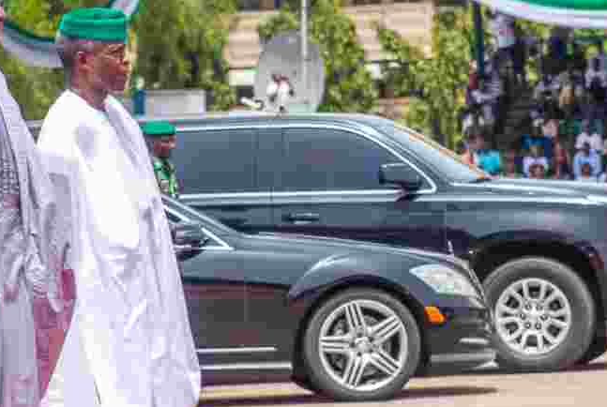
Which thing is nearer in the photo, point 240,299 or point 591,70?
point 240,299

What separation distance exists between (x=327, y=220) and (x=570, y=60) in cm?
2142

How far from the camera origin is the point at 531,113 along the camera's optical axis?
1455 inches

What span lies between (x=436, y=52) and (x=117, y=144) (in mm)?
67547

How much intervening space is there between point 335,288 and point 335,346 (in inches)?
13.6

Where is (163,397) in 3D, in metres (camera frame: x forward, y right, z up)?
(8.06, -0.48, -0.66)

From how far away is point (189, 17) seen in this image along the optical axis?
5530cm

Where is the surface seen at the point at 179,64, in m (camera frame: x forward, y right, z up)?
(55.50, -2.90, 3.27)

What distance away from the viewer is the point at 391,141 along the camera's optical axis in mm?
16016

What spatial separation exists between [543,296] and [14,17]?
2949 cm

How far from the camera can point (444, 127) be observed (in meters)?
72.9

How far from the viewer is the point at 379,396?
45.9 feet

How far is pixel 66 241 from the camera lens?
23.8 feet

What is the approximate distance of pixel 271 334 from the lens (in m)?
14.0

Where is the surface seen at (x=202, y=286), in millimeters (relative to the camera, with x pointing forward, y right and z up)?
(13958, -597, -489)

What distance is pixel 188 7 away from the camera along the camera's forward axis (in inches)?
2162

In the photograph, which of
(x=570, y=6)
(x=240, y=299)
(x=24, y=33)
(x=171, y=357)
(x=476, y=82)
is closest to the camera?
(x=171, y=357)

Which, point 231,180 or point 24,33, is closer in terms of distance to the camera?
point 231,180

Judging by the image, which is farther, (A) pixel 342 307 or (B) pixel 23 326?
(A) pixel 342 307

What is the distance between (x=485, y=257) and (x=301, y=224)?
1.27 metres

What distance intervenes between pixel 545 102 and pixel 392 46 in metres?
39.6

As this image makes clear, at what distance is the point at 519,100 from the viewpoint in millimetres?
37453

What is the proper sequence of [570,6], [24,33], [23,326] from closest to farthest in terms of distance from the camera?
[23,326], [24,33], [570,6]
